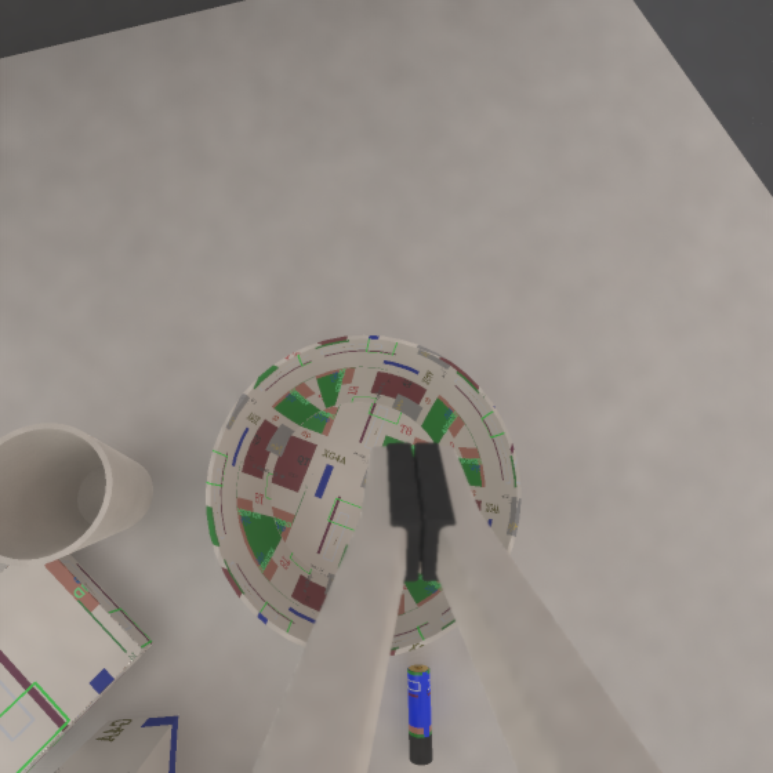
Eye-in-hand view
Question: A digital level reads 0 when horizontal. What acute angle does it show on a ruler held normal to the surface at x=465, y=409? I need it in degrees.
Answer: 8°

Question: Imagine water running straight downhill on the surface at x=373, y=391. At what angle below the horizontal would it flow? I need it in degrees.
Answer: 68°

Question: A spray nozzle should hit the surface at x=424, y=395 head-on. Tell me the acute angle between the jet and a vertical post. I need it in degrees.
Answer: 74°

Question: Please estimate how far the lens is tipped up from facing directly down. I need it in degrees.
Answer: 15°

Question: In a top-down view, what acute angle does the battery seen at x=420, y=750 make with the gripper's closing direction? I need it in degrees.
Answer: 90°

